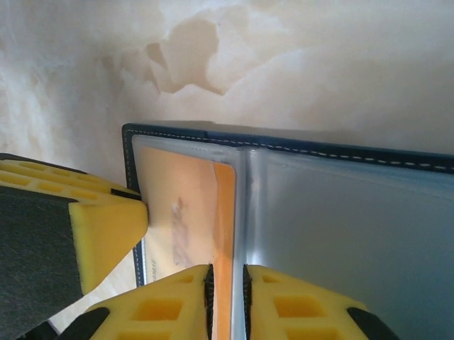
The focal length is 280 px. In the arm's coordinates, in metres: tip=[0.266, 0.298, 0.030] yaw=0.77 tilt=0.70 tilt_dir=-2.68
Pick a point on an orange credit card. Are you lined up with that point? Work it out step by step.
Orange credit card: pixel (192, 205)
Going straight down, the gripper lands at: (239, 269)
Gap right in the picture ≈ -0.021 m
Gap up in the picture ≈ 0.020 m
Picture right, in the arm's axes = (cos(yaw), sin(yaw)) = (cos(0.77), sin(0.77)) = (0.718, 0.696)
Picture up, in the arm's axes = (-sin(yaw), cos(yaw)) = (-0.696, 0.718)
Move = gap right · picture right + gap up · picture up = -0.021 · (0.718, 0.696) + 0.020 · (-0.696, 0.718) = (-0.029, 0.000) m
New position = tip + move = (0.266, 0.298) + (-0.029, 0.000) = (0.237, 0.298) m
Length of the move = √((-0.029)² + 0.000²) = 0.029 m
Lined up (within 0.02 m)? 0.029 ≥ 0.02, so no
